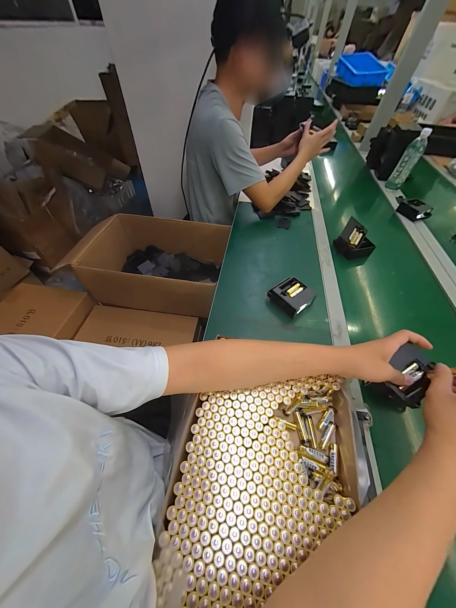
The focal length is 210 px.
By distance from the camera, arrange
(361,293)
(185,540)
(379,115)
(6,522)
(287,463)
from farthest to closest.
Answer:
(379,115), (361,293), (287,463), (185,540), (6,522)

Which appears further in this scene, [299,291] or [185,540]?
[299,291]

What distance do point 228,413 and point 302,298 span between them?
0.322 metres

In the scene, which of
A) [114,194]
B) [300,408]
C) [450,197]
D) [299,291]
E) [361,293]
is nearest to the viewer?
[300,408]

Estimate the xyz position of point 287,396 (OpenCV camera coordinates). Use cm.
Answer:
(10.4, 16.2, 36.9)

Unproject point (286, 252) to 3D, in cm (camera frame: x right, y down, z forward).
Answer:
(18.9, -16.7, 68.4)

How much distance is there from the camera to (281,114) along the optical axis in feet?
3.631

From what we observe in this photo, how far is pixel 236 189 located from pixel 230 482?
2.608ft

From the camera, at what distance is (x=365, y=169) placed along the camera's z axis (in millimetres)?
1239

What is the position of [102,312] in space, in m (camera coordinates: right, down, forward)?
(-0.462, 0.030, 0.779)

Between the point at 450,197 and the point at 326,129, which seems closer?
the point at 326,129

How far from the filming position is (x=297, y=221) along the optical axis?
804 mm

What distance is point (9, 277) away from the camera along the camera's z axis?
1207mm

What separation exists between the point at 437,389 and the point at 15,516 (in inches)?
18.46

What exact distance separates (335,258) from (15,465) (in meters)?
0.815

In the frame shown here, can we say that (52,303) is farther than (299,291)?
Yes

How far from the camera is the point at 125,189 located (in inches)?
85.73

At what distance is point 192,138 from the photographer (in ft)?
2.586

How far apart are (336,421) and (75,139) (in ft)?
8.715

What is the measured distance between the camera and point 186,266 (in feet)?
3.162

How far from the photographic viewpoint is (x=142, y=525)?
267 mm

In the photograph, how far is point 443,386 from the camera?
0.294 metres

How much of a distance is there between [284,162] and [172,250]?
2.512 ft
